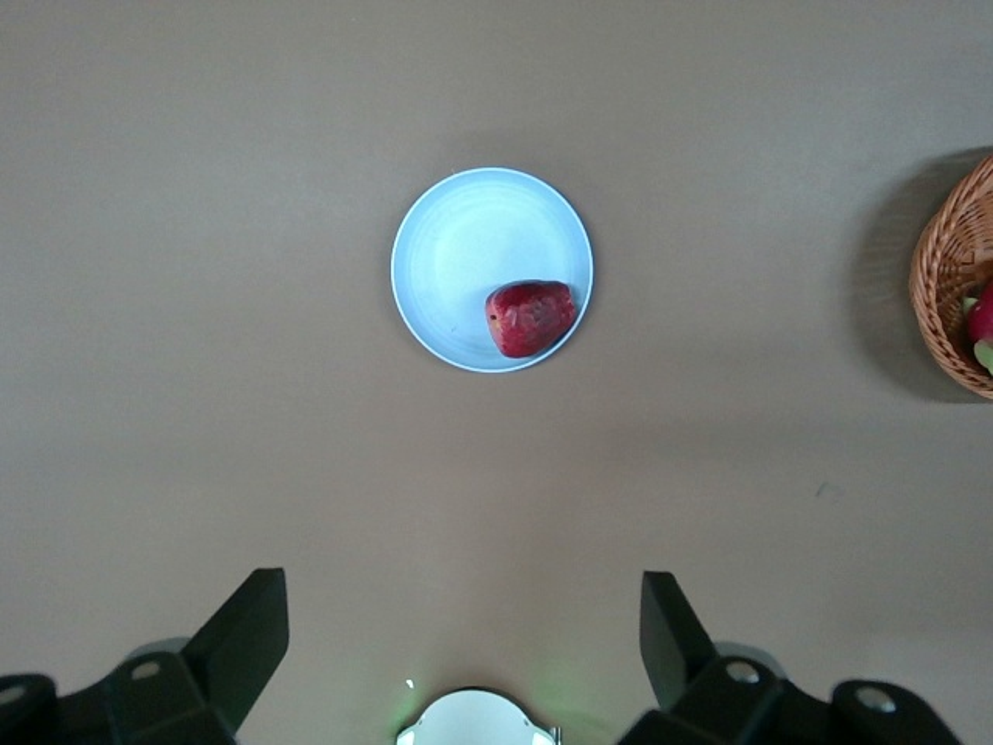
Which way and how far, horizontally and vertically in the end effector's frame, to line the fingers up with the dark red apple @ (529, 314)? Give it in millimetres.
Right by 36 millimeters / up by 87 millimeters

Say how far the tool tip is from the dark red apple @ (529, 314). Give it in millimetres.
Around 423 millimeters

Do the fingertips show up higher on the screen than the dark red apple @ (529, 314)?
No

